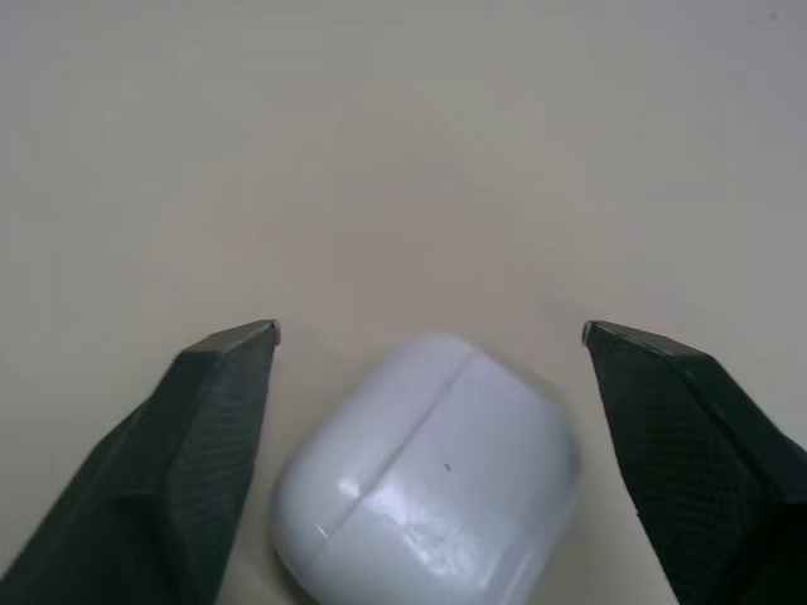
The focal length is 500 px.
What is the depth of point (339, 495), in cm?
7.6
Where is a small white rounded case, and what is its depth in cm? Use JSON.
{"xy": [429, 485], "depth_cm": 8.0}
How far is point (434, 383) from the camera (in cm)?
9.0
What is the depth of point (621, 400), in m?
0.08
